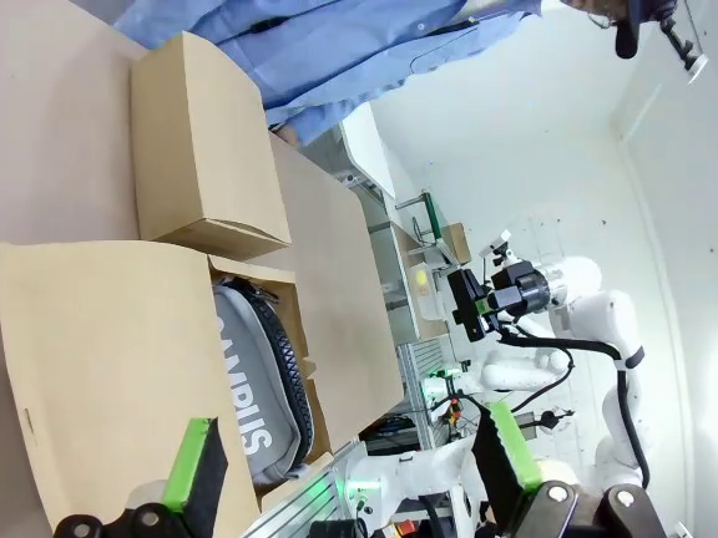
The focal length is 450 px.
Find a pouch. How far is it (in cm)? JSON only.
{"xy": [256, 387], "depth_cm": 45.1}
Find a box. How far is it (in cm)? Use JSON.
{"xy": [105, 361], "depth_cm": 27.5}
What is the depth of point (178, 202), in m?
0.414
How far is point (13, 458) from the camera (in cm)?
25.5
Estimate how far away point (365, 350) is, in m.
1.007
